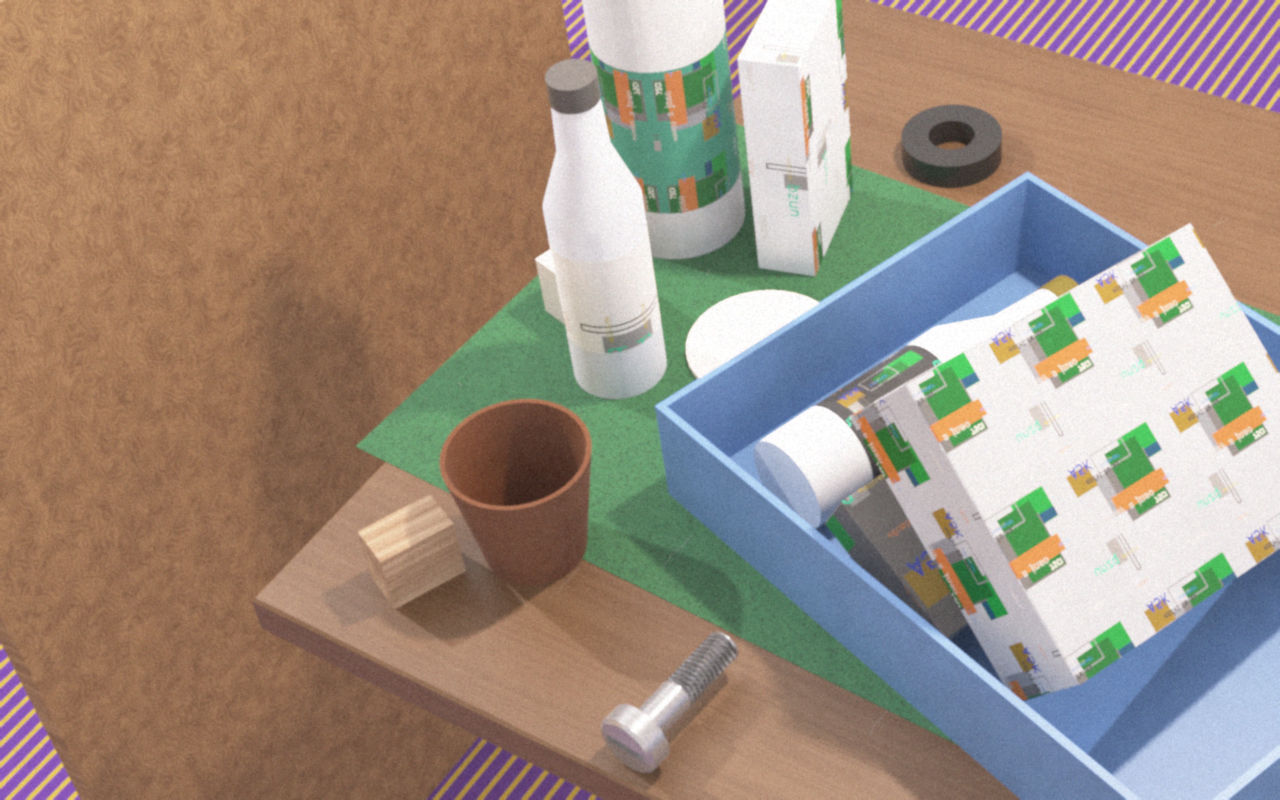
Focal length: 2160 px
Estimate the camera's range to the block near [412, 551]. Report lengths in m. 1.25
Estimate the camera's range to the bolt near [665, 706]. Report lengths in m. 1.16
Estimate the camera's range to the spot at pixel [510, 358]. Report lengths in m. 1.41
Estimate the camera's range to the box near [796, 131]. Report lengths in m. 1.35
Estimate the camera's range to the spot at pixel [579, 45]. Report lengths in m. 3.01
